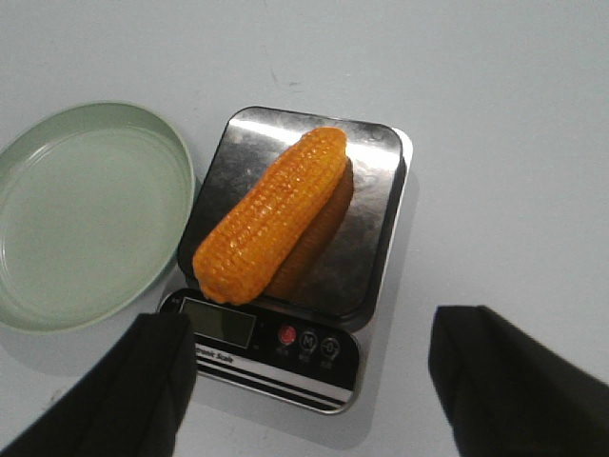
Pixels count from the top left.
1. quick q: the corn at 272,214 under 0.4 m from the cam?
yes
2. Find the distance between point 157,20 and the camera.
0.485 m
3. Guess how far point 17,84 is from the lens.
0.482 m
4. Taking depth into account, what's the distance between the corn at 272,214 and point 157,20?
0.313 m
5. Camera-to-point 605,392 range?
0.075 m
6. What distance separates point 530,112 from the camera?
0.363 m
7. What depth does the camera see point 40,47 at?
0.501 m
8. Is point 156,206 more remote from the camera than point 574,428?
yes
